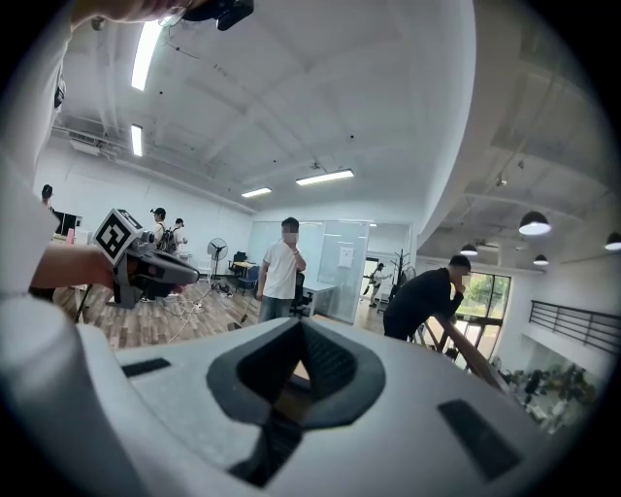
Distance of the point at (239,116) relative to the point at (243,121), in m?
approximately 0.138 m
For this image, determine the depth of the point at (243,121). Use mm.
approximately 2296 mm
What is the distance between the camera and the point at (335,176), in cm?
approximately 248.4 cm
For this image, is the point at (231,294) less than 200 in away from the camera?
yes
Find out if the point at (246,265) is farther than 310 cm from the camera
yes
